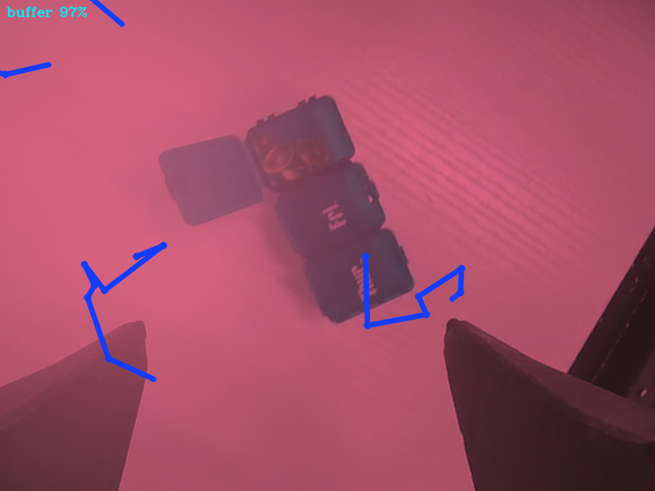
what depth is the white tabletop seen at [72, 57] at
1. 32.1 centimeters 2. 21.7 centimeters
2
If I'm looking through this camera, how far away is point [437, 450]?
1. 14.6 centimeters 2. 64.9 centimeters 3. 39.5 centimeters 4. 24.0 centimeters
4
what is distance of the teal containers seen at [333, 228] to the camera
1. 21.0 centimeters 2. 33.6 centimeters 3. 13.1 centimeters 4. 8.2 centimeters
1
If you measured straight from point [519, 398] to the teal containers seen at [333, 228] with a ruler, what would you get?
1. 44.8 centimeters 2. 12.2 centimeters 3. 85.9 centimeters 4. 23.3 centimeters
2
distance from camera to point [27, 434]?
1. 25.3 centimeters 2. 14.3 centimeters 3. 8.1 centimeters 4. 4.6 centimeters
3
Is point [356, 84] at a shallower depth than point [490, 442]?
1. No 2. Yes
1
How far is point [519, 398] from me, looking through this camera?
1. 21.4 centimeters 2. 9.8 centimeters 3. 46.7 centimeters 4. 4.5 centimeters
2
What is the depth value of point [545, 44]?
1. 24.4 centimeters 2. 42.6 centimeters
1
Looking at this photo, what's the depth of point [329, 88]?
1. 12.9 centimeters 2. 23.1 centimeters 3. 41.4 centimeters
2
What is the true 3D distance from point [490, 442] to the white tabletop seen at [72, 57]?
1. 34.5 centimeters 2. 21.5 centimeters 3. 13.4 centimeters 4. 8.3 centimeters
2
